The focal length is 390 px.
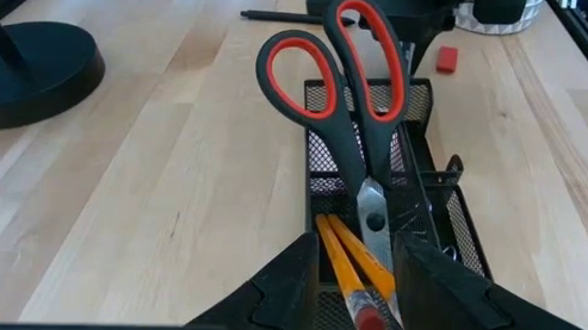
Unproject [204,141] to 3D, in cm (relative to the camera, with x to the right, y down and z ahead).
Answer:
(-7.8, -2.1, 34.6)

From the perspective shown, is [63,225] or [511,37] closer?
[63,225]

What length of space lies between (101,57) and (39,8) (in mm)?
186

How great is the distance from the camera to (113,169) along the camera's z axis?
32.3cm

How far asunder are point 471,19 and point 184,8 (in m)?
0.369

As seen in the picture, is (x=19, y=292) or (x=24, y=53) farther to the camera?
(x=24, y=53)

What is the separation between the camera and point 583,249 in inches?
10.36

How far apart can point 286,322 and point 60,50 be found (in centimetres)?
44.0

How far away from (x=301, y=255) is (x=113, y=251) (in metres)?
0.222

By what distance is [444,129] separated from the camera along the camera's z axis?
0.355m

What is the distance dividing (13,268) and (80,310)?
0.062 meters

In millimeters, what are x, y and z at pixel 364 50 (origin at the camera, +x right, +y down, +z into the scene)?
(82, -132, 449)

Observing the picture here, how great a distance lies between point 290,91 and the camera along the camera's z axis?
0.399 metres

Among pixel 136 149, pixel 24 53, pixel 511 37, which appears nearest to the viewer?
pixel 136 149

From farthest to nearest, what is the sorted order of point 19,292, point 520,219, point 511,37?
point 511,37
point 520,219
point 19,292

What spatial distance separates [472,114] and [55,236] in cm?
36.8

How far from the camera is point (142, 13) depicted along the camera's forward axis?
1.697 feet

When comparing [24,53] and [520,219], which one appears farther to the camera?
[24,53]

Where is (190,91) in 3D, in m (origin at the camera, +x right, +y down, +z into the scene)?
(-0.104, -0.074, 0.400)

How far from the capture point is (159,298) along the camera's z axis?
24.3 cm

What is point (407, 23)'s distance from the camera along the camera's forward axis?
0.277 m

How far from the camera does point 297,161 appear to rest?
1.080 feet

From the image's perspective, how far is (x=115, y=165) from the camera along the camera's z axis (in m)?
0.326
